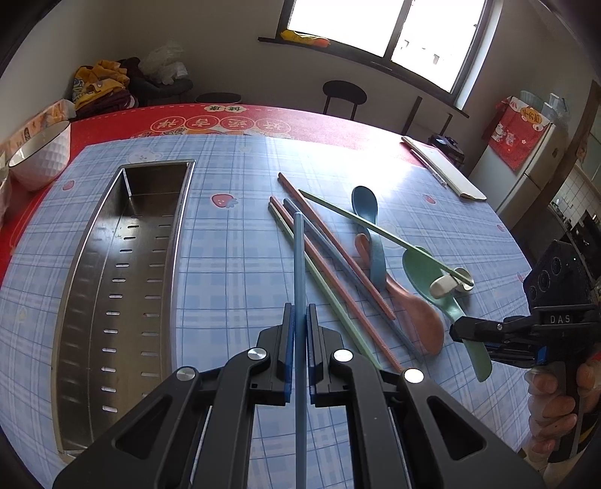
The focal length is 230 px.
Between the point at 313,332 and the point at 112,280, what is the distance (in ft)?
0.597

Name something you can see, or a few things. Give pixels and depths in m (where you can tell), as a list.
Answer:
- green spoon [425,269]: 0.193 m
- fridge [526,166]
- stool [344,92]: 1.013 m
- blue chopstick [299,260]: 0.150 m
- steel perforated tray [113,271]: 0.160 m
- flat white packet [447,173]: 0.472 m

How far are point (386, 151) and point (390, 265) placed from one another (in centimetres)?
35.1

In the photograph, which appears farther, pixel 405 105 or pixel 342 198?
pixel 405 105

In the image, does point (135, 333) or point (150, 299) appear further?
point (150, 299)

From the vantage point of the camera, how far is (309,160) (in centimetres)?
34.9

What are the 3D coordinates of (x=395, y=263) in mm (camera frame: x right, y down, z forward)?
(109, 15, 245)

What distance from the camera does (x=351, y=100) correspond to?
104.1 cm

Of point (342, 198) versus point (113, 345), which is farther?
point (342, 198)

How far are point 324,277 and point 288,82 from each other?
1203 mm

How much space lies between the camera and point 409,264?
20.0 centimetres

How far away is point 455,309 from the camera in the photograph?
6.34 inches

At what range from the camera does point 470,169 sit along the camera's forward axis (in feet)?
5.327

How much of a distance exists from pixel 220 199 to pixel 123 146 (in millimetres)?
248

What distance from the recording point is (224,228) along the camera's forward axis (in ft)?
0.729

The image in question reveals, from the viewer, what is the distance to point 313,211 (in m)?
0.258

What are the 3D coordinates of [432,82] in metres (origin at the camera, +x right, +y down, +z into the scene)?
(0.948, -1.187, 1.113)

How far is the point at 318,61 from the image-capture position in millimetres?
915
